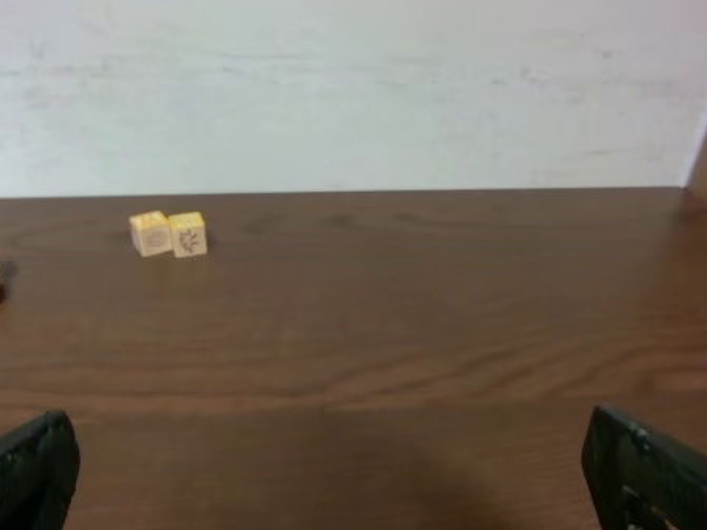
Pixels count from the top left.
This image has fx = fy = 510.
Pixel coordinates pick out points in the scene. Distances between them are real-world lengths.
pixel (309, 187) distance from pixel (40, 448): 0.533m
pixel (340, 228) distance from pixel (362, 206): 0.060m
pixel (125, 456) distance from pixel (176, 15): 0.412m
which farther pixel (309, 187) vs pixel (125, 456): pixel (309, 187)
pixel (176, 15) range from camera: 0.488m
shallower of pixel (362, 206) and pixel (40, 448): pixel (40, 448)
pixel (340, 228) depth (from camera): 0.526m
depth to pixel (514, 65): 0.561m
